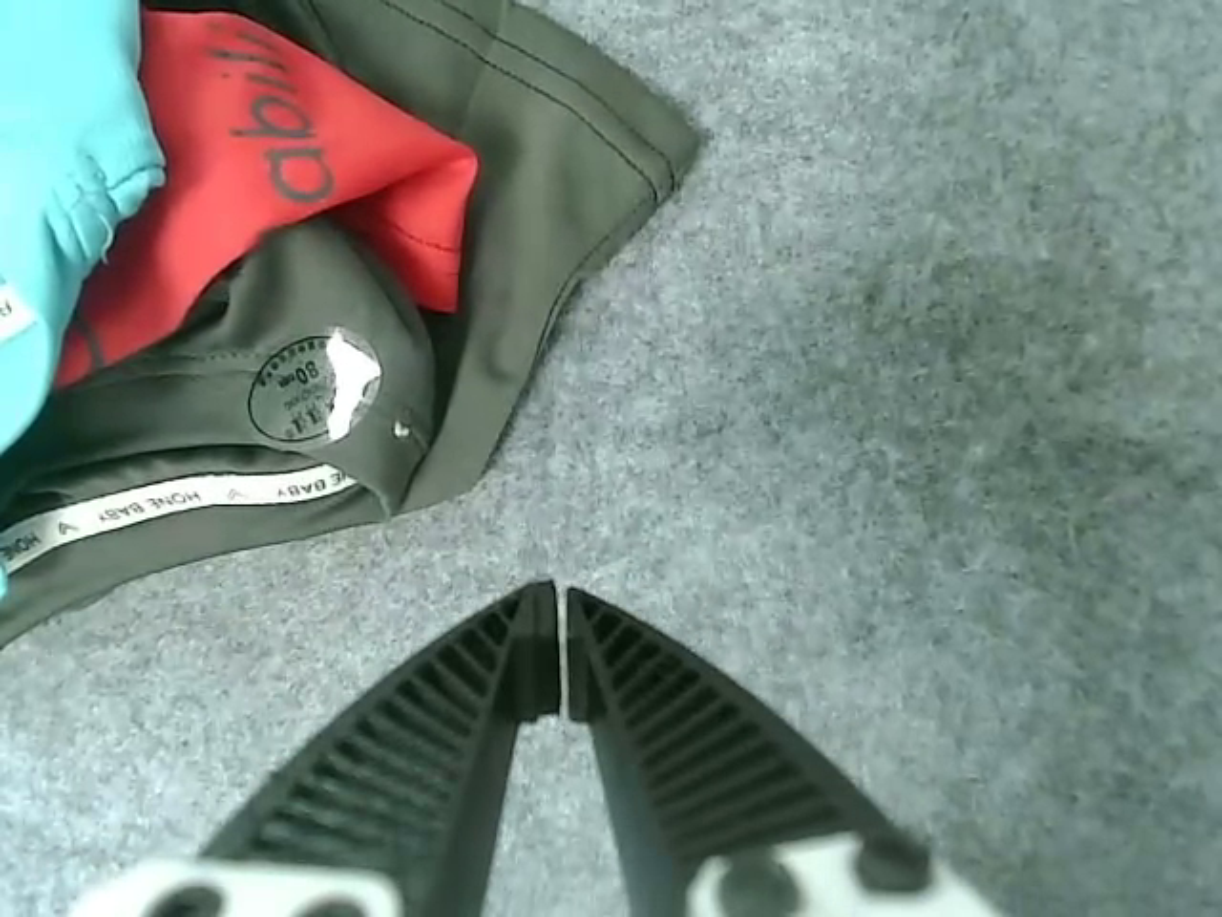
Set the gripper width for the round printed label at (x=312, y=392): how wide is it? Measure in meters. Maybe 0.030m.
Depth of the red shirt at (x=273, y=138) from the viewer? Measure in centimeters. Around 17.6cm.
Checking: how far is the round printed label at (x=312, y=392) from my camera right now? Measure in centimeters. Depth: 19.8cm.
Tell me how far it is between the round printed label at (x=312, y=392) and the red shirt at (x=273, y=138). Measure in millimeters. I get 54mm.
